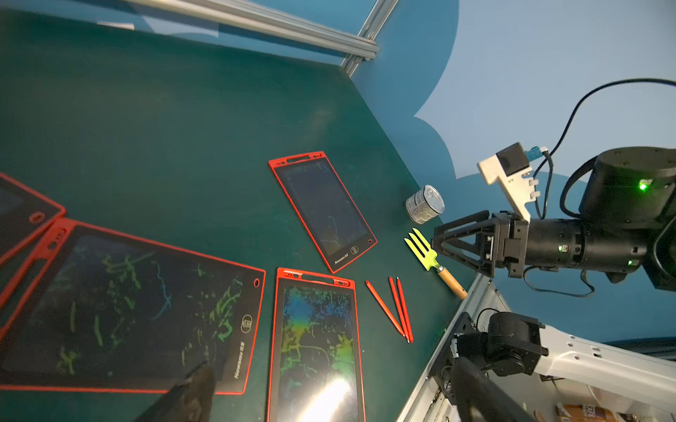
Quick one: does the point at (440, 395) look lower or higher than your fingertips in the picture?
In the picture, the point at (440, 395) appears lower than the fingertips.
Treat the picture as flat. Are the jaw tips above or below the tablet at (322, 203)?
In the picture, the jaw tips are below the tablet at (322, 203).
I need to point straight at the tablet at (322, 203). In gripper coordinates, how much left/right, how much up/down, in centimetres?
It's 2.1 centimeters left and 7.6 centimeters down.
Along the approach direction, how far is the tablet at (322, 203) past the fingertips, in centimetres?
Around 35.6 centimeters forward.
